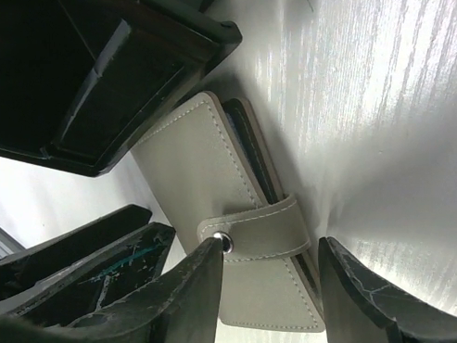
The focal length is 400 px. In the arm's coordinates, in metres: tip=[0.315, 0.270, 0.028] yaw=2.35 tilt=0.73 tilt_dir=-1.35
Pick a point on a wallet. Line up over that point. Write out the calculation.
Wallet: at (205, 164)
Where the gripper would land: (281, 234)
Gap right in the picture ≈ -0.037 m
Gap up in the picture ≈ 0.020 m
Picture right, in the arm's axes = (cos(yaw), sin(yaw)) = (cos(2.35), sin(2.35)) = (-0.703, 0.711)
Picture up, in the arm's axes = (-sin(yaw), cos(yaw)) = (-0.711, -0.703)
Move = gap right * picture right + gap up * picture up = -0.037 * (-0.703, 0.711) + 0.020 * (-0.711, -0.703) = (0.012, -0.040) m
New position = tip + move = (0.315, 0.270) + (0.012, -0.040) = (0.327, 0.230) m
Length of the move = sqrt(0.012^2 + (-0.040)^2) = 0.042 m
Lined up to begin with (within 0.02 m)? 0.042 >= 0.02, so no
